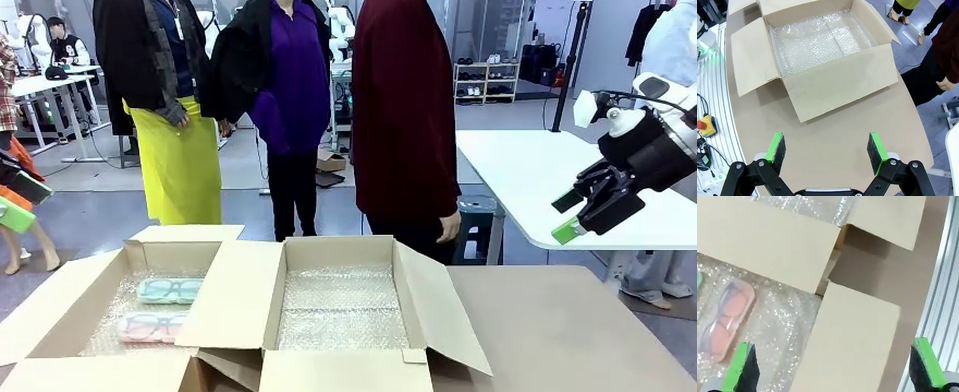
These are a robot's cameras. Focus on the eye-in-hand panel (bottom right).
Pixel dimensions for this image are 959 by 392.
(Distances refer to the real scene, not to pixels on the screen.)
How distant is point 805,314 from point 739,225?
0.663 ft

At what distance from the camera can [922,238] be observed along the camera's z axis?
55.8 centimetres

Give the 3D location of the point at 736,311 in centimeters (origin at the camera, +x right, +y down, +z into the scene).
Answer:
(-17.5, 3.5, 51.0)

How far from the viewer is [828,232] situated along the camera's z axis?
45.0 cm

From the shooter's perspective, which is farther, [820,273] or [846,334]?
[820,273]

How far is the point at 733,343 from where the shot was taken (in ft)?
1.621

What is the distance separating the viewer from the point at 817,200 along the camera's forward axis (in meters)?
0.569

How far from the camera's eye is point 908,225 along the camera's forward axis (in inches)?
17.57

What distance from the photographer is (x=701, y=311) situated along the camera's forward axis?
507 millimetres

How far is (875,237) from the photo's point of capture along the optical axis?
557mm

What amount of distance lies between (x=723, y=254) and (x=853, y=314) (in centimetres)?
25.1

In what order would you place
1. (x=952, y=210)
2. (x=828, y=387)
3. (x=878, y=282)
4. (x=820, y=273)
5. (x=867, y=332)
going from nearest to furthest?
(x=828, y=387)
(x=867, y=332)
(x=820, y=273)
(x=878, y=282)
(x=952, y=210)

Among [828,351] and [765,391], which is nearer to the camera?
[828,351]

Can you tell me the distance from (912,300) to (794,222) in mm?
268

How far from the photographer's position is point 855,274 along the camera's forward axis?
534 mm

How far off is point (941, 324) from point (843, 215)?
0.365m

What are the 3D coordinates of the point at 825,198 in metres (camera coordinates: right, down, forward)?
(-0.005, -0.206, 0.571)

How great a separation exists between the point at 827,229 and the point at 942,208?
31.2cm

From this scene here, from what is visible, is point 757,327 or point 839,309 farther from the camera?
point 757,327

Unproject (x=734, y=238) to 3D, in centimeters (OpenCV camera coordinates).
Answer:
(-16.6, -9.7, 46.3)

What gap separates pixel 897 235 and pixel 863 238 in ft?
0.407

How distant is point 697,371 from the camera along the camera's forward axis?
47.6 cm

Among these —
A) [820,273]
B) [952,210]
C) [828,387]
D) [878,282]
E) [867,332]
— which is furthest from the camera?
[952,210]
